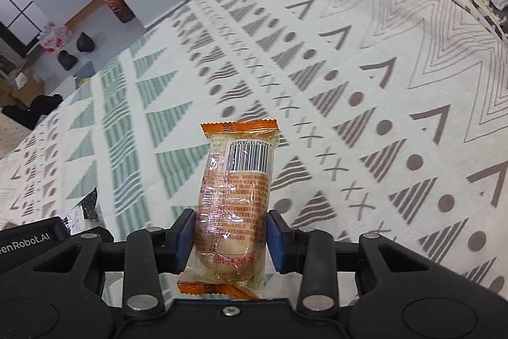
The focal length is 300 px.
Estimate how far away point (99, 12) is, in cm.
219.5
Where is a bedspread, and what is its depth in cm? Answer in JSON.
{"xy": [409, 117], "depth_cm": 25.1}
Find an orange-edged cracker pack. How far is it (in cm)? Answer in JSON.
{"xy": [226, 262], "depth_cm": 12.2}
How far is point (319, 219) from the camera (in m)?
0.247
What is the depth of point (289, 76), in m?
0.348
